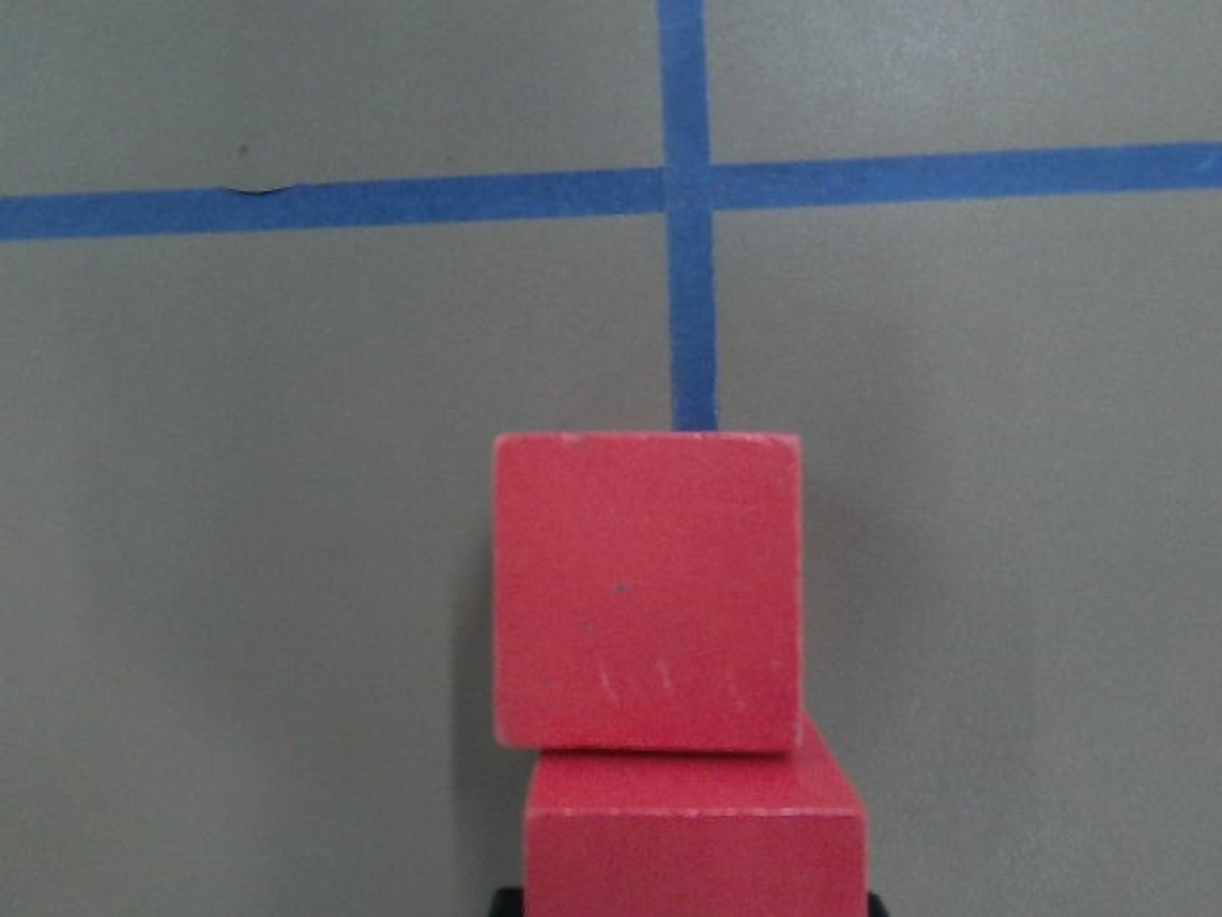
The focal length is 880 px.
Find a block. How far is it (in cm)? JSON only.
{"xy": [646, 549], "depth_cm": 14.2}
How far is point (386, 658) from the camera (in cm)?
19.5
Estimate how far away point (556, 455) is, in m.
0.142
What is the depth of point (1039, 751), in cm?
18.6
